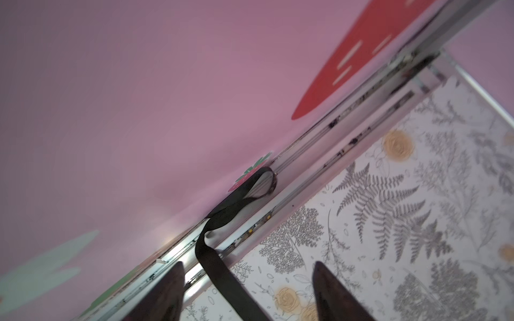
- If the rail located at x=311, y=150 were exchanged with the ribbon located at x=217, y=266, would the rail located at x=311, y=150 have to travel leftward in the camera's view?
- Yes
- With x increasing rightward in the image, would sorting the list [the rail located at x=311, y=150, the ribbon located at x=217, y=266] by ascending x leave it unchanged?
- No
